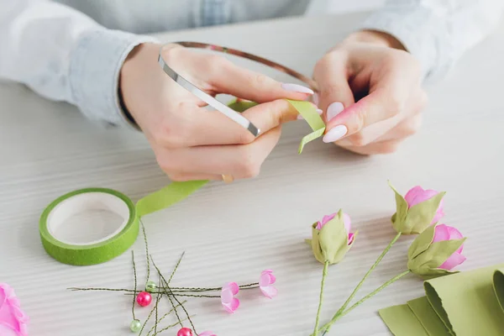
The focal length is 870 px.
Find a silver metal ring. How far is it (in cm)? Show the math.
Position in the image: (215, 102)
Opposite edges: (160, 65), (316, 90)
Apparent size = √((316 - 160)² + (90 - 65)²) = 158 px
Actual size ≈ 10.1 cm
Depth = focal length × actual size / apparent size = 870 × 10.1 / 158 = 55.6 cm
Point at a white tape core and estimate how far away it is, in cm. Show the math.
Position in the image: (87, 218)
Opposite edges: (47, 226), (128, 211)
Apparent size = √((128 - 47)² + (226 - 211)²) = 82 px
Actual size ≈ 5.8 cm
Depth = focal length × actual size / apparent size = 870 × 5.8 / 82 = 61.5 cm
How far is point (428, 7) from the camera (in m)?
0.740
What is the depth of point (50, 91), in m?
0.703
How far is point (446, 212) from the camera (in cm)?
61.7
